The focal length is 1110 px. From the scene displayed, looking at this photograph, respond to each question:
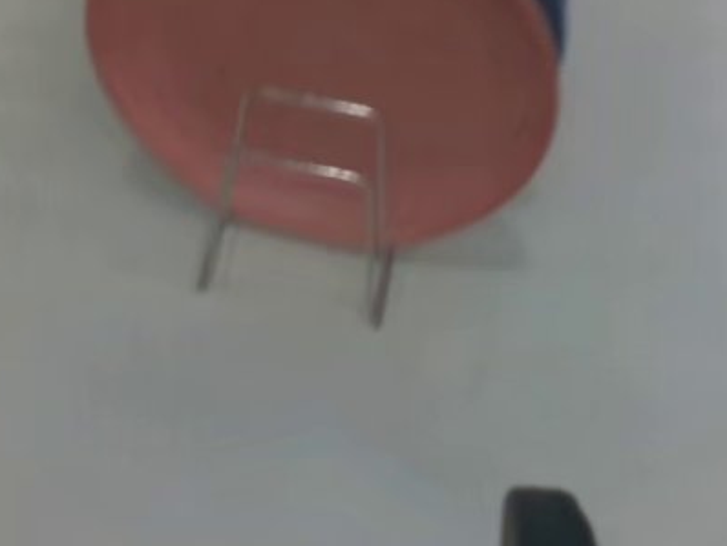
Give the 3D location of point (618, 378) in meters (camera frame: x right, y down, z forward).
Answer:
(0.116, 0.048, 0.513)

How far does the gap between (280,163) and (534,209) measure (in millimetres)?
132

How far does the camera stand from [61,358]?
490mm

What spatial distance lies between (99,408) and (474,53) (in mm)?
219

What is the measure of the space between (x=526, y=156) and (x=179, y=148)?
0.16m

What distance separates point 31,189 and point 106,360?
10.5 cm

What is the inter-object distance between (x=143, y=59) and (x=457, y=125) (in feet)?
0.46

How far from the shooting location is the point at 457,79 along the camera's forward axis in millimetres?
470

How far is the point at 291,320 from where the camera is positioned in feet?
1.68

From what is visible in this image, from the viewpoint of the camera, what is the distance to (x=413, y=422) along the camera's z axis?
0.49m

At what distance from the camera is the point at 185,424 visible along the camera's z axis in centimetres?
47.9

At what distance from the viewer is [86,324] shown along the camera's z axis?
50.1 cm

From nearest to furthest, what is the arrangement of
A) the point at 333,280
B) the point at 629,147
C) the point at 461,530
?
1. the point at 461,530
2. the point at 333,280
3. the point at 629,147

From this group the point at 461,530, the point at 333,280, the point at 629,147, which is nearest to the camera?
the point at 461,530

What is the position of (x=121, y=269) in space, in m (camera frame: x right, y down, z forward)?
(-0.114, -0.002, 0.519)

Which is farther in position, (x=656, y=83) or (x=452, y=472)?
(x=656, y=83)

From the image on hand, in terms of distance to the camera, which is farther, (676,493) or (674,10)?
(674,10)

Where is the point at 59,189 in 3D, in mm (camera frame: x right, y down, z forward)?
(-149, -41, 541)

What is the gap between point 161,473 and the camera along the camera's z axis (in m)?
0.47

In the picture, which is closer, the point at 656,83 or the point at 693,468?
the point at 693,468

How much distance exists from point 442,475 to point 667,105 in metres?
0.26

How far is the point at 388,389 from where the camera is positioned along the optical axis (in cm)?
49.8

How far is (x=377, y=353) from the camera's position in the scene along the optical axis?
50.8cm
